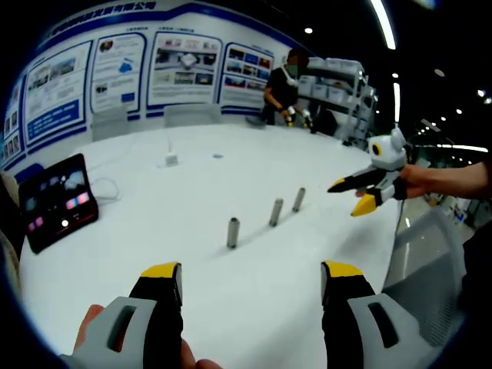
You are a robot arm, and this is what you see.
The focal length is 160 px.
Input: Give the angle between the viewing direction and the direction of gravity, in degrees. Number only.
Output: 60
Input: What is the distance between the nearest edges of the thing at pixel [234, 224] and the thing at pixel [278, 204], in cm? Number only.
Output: 8.5
